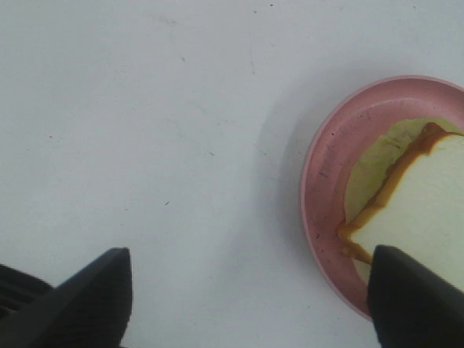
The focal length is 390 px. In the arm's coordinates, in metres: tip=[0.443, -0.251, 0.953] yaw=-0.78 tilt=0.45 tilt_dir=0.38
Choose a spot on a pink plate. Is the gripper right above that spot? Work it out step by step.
Pink plate: at (391, 100)
Going straight down, the gripper lands at: (198, 223)
Offset right in the picture: about 0.167 m
Offset up in the picture: about 0.107 m
Picture right, in the arm's axes = (cos(yaw), sin(yaw)) = (cos(-0.78), sin(-0.78)) = (0.711, -0.703)
Picture up, in the arm's axes = (-sin(yaw), cos(yaw)) = (0.703, 0.711)
Move = offset right * picture right + offset up * picture up = 0.167 * (0.711, -0.703) + 0.107 * (0.703, 0.711) = (0.194, -0.041) m
Target = tip + move = (0.443, -0.251) + (0.194, -0.041) = (0.637, -0.292) m
Distance to move = sqrt(0.194^2 + (-0.041)^2) = 0.198 m
Lined up (within 0.02 m)? 0.198 >= 0.02, so no
